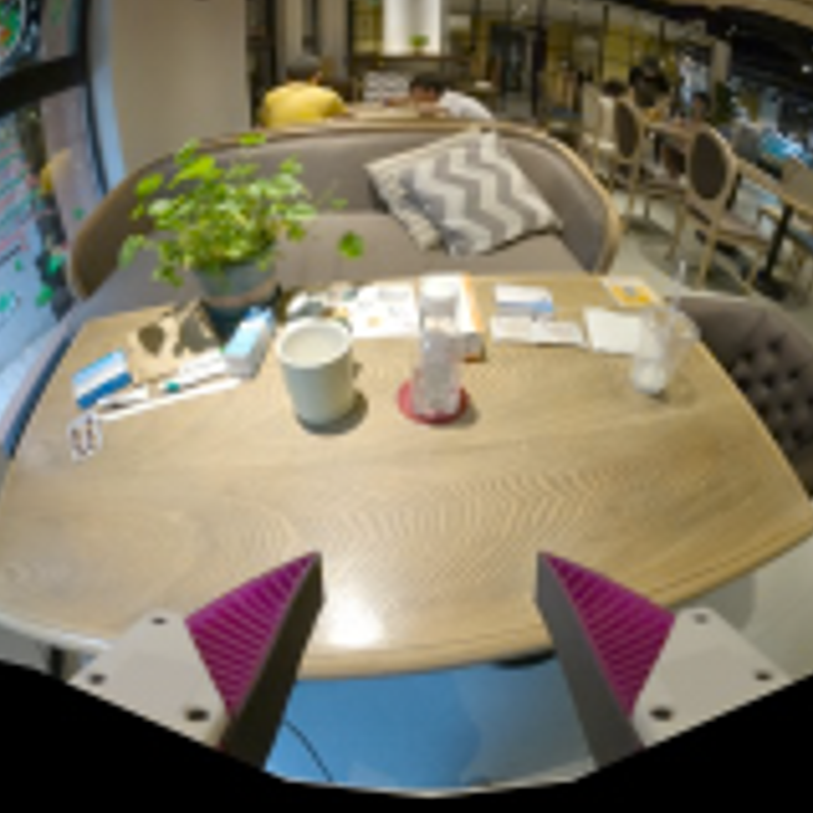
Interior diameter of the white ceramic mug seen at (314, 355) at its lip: 77 mm
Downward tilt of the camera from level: 46 deg
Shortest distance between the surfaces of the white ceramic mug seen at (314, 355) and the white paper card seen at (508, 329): 235 mm
